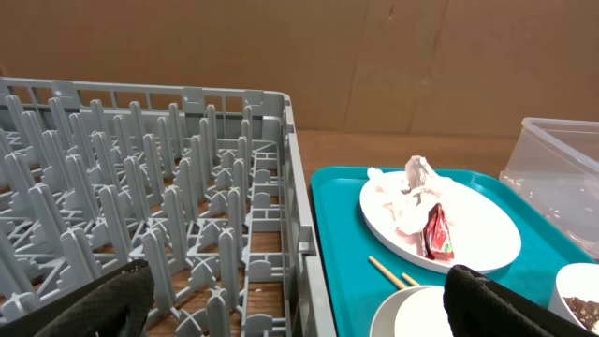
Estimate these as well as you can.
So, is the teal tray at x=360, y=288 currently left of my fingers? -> No
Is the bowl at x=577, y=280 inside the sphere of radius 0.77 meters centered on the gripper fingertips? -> Yes
